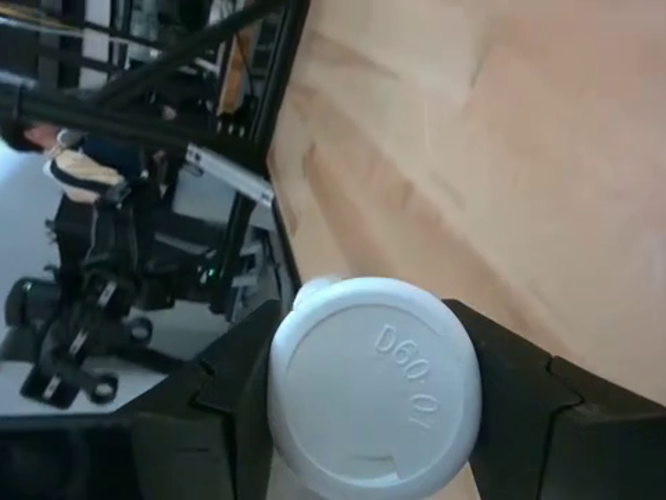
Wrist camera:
Is the surface at (60, 284) less than 30 cm out from the lens? Nope.
Is the surface at (296, 209) less than 100 cm out from the lens? Yep.
Is the white capped pill bottle at (375, 386) less than 20 cm out from the lens? Yep.
